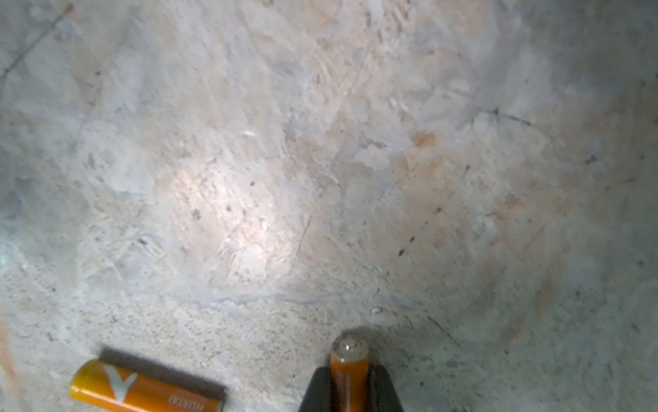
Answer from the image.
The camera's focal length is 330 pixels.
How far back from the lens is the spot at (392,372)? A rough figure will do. Approximately 9 centimetres.
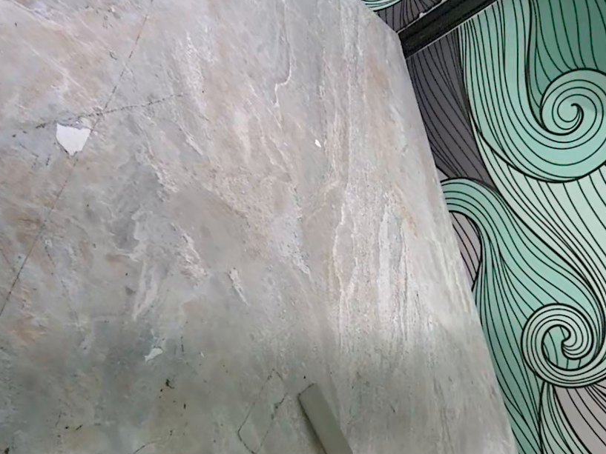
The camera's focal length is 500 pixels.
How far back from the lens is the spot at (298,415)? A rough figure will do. Approximately 33 centimetres.
